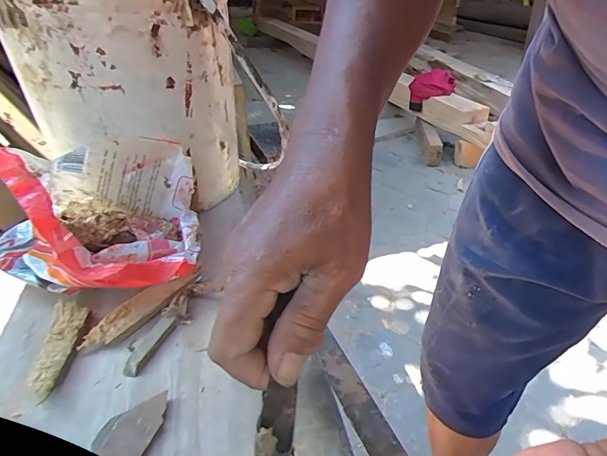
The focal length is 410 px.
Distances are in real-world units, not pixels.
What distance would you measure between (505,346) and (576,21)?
326 millimetres

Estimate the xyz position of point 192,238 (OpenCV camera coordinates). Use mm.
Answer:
(-87, 9, 338)

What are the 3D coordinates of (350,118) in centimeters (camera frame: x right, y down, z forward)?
(2.7, -6.2, 23.0)

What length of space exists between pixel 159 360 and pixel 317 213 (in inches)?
5.77

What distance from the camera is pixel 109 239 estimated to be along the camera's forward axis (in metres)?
0.33

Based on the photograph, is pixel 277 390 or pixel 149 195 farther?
pixel 149 195

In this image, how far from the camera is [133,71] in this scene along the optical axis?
1.078 ft

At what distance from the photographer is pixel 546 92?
1.030ft

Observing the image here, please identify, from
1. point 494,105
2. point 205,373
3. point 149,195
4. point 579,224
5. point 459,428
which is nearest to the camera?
point 205,373

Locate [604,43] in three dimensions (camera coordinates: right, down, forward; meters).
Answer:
(0.180, -0.110, 0.231)

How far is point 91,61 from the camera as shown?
321 mm

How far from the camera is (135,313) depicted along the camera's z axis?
0.30 metres

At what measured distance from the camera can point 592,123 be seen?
282 millimetres

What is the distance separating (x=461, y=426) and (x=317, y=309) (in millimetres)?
463

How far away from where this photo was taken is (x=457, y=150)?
6.276ft

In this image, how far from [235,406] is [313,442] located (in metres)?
0.05

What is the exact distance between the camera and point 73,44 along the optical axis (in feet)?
1.03

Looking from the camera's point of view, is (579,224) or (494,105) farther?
(494,105)

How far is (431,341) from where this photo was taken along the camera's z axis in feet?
1.67

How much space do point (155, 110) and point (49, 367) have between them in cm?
20.2

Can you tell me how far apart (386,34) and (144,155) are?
21.8 cm

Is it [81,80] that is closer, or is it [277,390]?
[277,390]

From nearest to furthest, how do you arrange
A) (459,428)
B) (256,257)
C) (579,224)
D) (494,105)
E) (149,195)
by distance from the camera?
1. (256,257)
2. (579,224)
3. (149,195)
4. (459,428)
5. (494,105)
